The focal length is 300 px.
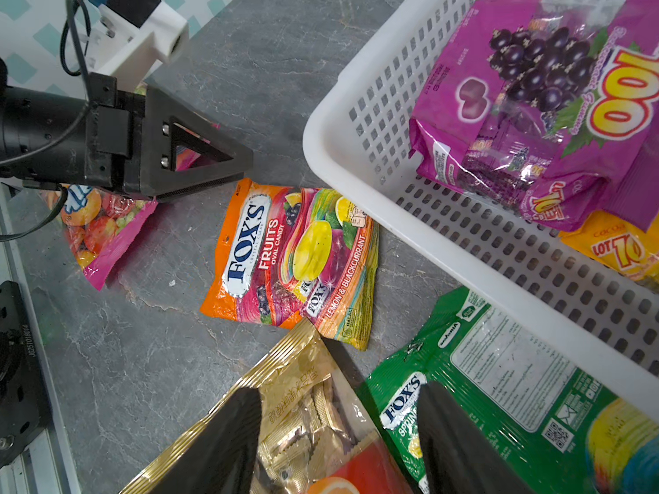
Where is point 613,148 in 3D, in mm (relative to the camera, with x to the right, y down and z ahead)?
(166, -54, 166)

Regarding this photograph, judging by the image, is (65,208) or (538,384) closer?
(538,384)

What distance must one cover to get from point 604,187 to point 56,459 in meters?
0.49

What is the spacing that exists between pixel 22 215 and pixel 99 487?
394 millimetres

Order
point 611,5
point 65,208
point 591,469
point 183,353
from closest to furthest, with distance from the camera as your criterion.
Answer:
1. point 591,469
2. point 611,5
3. point 183,353
4. point 65,208

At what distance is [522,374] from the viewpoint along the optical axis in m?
0.19

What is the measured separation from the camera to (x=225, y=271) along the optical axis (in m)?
0.29

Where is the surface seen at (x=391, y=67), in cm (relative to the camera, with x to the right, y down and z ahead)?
(4.7, -12.8, 22.2)

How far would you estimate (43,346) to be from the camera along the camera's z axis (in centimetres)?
34.5

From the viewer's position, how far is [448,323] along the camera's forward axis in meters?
0.22

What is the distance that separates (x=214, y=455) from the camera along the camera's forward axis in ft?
0.22

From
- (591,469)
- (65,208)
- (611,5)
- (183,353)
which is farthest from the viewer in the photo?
(65,208)

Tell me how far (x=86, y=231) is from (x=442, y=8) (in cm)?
42.9

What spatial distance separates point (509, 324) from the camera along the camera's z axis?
0.20 m

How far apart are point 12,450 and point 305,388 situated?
30.2 cm

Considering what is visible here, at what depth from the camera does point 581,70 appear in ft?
0.61

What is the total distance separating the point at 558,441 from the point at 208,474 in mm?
202

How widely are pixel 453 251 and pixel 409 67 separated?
0.536ft

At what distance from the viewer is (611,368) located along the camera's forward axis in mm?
115

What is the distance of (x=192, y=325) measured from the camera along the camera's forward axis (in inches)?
11.76

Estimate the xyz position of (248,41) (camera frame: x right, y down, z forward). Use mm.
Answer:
(-123, -292, 449)

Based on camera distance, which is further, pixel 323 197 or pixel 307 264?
pixel 323 197
